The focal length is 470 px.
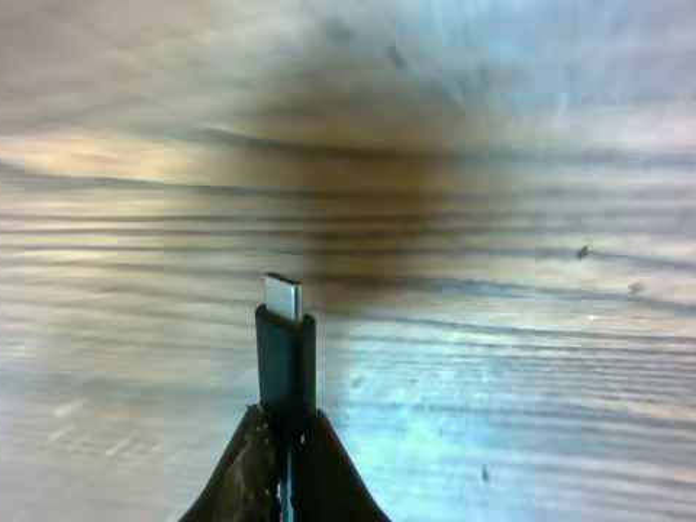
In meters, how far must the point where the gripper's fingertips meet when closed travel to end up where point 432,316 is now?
0.045

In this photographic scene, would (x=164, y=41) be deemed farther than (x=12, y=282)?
No

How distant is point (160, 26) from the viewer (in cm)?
10.7

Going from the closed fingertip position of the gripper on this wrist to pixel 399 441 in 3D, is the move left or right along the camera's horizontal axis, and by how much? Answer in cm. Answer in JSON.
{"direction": "right", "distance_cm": 2.4}

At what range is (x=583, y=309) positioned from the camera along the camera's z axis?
11.5cm

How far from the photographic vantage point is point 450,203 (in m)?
0.112

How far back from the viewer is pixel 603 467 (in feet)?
0.412

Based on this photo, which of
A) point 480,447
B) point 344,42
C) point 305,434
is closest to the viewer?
point 305,434

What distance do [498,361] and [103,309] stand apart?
4.25 inches

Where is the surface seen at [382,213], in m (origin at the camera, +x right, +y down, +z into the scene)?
(0.008, -0.011, 0.114)

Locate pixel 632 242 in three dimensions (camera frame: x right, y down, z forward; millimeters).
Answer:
(62, -4, 110)

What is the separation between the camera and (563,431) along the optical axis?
12.4cm

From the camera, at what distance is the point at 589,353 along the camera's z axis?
118 mm

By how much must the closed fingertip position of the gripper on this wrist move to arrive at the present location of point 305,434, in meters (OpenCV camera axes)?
(0.003, -0.006, -0.016)

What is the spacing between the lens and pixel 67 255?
125 millimetres

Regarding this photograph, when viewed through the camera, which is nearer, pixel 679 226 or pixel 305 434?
pixel 305 434

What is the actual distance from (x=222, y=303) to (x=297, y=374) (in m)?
0.048

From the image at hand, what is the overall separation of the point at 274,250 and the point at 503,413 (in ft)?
0.235

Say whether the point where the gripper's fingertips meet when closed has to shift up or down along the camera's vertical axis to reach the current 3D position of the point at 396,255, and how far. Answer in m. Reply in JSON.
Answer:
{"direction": "up", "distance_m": 0.036}

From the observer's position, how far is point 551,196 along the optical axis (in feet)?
0.358

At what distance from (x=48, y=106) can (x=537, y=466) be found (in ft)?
0.519

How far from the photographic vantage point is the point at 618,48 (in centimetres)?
10.0

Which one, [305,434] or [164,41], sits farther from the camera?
[164,41]

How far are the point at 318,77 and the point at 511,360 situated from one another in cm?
8.2

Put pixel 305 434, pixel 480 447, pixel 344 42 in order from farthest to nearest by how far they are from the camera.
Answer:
pixel 480 447
pixel 344 42
pixel 305 434

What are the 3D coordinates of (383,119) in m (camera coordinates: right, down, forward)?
(0.008, -0.032, 0.108)

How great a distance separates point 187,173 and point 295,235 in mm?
32
